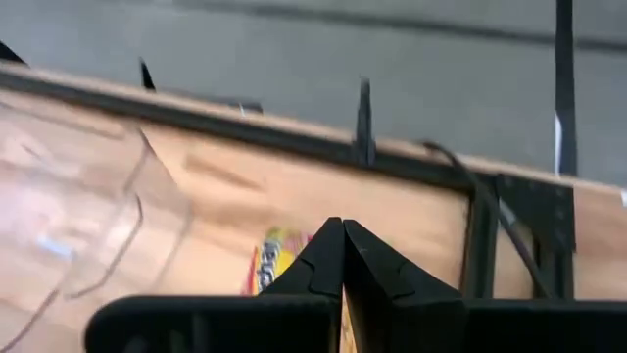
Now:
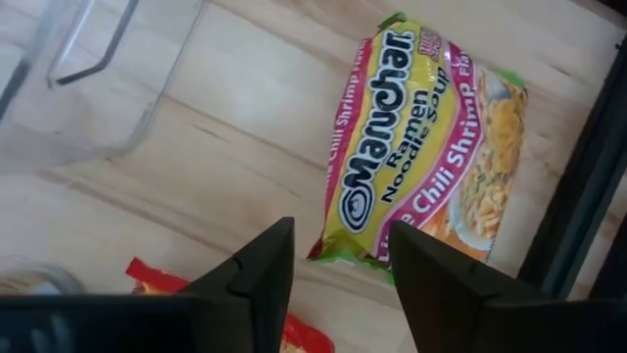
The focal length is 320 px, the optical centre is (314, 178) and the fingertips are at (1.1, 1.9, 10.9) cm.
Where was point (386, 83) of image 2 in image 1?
[263, 270]
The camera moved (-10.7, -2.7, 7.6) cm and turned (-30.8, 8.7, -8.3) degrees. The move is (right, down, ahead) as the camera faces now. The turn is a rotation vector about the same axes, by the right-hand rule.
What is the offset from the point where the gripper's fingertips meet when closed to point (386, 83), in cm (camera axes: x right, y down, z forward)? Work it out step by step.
In image 1: (263, 270)
Lens distortion: small
Corrected for the turn = (263, 270) rotated by (30.8, -8.7, 8.3) degrees = (210, 81)
Parallax in x = 210 − 386 = -176 px
Pixels from centre = 210 − 314 = -104 px
Depth = (focal length × move right − pixels from centre × move ahead) / parallax = (320 × (-10.7) − (-104) × 7.6) / (-176) = (-3424 − (-790.4)) / (-176) = -2633.6 / (-176) = 15.0 cm
Right of the camera = (x − centre x) × depth / focal length = (386 − 314) × 15.0 / 320 = 3.4 cm
Down from the camera = (y − centre y) × depth / focal length = (83 − 178) × 15.0 / 320 = -4.5 cm
Offset = (right, down, depth) − fingertips = (3.4, -4.5, 15.0) − (1.1, 1.9, 10.9) = (2.3, -6.4, 4.1) cm
Between the fingers? no
